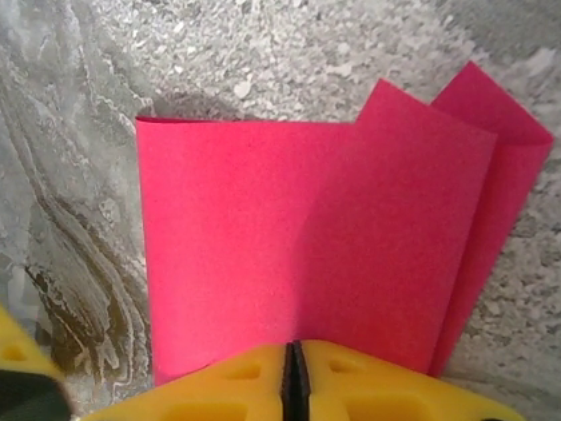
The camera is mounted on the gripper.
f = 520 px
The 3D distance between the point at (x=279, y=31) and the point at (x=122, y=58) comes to 3.9 cm.
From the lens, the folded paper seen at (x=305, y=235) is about 8.8 cm away.
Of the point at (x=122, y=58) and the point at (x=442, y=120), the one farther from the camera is the point at (x=122, y=58).
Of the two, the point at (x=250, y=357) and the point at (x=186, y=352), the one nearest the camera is the point at (x=250, y=357).
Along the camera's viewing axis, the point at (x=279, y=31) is 8.2 cm out.
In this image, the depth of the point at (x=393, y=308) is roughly 8.1 cm.
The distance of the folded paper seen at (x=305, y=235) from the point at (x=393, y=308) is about 1.8 cm.
